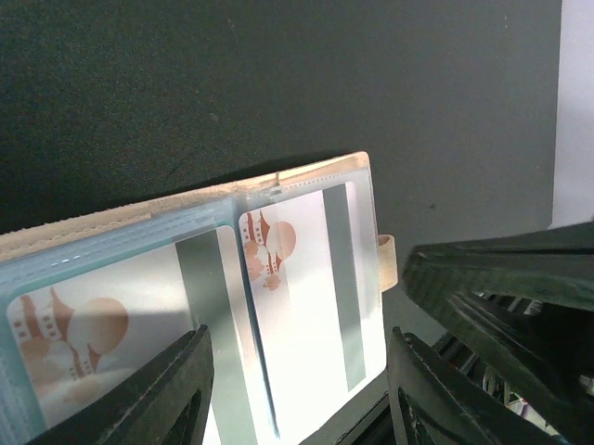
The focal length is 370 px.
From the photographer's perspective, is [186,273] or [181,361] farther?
[186,273]

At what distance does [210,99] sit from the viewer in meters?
0.107

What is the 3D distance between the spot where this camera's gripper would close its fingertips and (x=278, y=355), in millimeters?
28

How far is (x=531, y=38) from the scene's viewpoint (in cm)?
36.7

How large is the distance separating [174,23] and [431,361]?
10.5 centimetres

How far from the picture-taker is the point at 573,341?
0.398ft

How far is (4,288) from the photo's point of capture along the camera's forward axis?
0.068m

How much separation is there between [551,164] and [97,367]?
578 millimetres

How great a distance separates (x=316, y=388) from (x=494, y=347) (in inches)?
2.53

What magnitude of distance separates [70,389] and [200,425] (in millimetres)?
30

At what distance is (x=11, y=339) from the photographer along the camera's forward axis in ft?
0.224

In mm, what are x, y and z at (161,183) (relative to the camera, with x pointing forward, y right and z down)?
(98, -37, -11)

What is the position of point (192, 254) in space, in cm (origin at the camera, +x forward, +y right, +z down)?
(9.6, -2.8, 0.8)

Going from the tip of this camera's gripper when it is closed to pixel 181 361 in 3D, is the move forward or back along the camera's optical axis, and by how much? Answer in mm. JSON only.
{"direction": "back", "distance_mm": 22}

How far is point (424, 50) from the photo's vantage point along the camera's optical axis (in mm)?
202

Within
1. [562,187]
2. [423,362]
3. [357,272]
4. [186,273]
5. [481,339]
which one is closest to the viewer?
[423,362]

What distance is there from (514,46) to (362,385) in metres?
0.334

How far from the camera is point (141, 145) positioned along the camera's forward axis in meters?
0.093

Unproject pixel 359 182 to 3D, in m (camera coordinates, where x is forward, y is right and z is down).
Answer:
(0.151, 0.026, -0.018)

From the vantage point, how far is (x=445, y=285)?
0.118 m

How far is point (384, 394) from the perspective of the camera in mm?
196

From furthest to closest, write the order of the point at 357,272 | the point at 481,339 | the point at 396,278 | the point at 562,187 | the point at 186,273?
the point at 562,187, the point at 396,278, the point at 357,272, the point at 481,339, the point at 186,273

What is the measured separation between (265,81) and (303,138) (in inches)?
1.00

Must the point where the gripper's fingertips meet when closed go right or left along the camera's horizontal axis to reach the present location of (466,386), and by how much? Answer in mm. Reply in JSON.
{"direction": "right", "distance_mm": 29}

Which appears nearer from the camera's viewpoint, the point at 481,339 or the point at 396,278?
the point at 481,339

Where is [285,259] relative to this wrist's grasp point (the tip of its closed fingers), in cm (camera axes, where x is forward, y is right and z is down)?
(2.4, -0.5, -2.2)

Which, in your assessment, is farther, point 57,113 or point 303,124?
point 303,124
